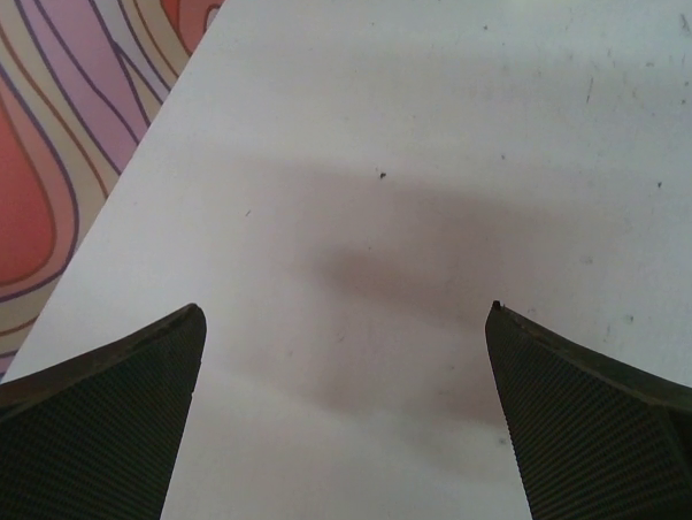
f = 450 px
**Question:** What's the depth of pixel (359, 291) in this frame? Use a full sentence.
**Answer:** From the look of it, pixel (359, 291) is 21.9 centimeters from the camera.

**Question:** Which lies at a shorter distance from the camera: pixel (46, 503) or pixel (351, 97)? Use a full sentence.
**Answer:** Weighing pixel (46, 503) against pixel (351, 97) for camera distance, the nearer is pixel (46, 503).

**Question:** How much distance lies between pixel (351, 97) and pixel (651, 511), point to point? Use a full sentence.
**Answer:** Taking depth into account, pixel (351, 97) and pixel (651, 511) are 24.6 centimeters apart.

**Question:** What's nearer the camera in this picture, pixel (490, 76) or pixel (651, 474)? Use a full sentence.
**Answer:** Out of pixel (490, 76) and pixel (651, 474), closest to the camera is pixel (651, 474).

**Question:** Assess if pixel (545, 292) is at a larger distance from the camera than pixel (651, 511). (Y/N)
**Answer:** Y.

